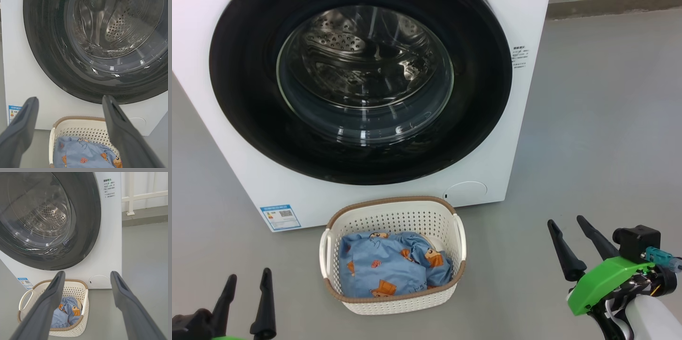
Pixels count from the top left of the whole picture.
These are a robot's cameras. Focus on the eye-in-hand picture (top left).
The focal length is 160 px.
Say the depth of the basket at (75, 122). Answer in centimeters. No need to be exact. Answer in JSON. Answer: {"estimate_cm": 56}
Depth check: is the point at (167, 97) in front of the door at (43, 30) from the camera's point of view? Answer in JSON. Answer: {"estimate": false}
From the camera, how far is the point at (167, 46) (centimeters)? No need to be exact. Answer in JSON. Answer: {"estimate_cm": 44}
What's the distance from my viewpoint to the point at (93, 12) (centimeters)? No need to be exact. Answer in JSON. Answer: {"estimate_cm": 41}
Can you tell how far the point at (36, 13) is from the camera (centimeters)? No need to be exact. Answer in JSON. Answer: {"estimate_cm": 33}
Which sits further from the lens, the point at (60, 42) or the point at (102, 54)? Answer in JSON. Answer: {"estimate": "point at (102, 54)"}
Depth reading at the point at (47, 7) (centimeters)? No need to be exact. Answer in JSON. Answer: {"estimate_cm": 33}
